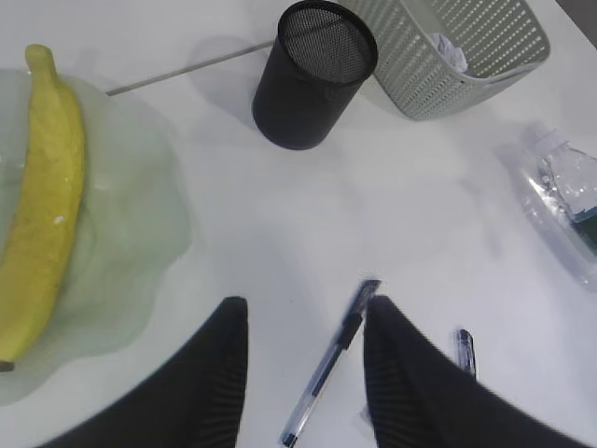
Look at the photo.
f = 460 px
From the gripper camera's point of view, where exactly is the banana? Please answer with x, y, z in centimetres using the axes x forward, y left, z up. (29.1, 16.3, -2.3)
